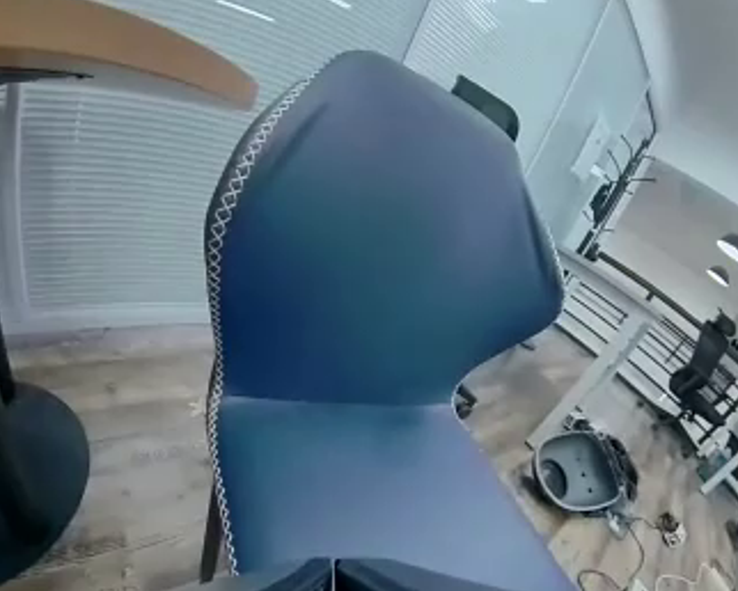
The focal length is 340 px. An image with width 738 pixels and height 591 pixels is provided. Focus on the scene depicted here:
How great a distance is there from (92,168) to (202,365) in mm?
647

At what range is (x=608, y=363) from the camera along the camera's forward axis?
46.16 inches

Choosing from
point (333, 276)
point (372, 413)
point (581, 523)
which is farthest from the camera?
point (581, 523)

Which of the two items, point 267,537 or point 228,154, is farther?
point 228,154

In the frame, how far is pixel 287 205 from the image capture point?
284mm

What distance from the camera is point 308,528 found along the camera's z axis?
254 mm

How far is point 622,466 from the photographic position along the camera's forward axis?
1.224 meters

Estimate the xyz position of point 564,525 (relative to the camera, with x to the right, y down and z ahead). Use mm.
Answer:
(727, 759, 971)

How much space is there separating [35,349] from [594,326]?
14.308 feet

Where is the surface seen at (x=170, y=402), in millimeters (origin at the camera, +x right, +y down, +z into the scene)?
(-521, 260, 785)

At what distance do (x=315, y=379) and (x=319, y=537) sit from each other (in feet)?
0.586

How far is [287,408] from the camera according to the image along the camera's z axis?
37.3 cm

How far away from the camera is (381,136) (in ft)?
1.091

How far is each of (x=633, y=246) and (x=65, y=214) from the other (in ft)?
14.569

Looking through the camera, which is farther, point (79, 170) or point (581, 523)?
point (581, 523)

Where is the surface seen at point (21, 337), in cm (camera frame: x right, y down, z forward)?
(-102.6, 5.6, 74.4)

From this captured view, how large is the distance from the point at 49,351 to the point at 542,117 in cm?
232.4

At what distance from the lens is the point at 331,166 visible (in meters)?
0.306

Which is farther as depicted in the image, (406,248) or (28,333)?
(28,333)

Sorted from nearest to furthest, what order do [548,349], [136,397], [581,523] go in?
[136,397]
[581,523]
[548,349]

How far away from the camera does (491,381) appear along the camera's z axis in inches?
68.11

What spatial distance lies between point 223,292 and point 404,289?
19.2cm

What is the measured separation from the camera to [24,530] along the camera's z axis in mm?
315
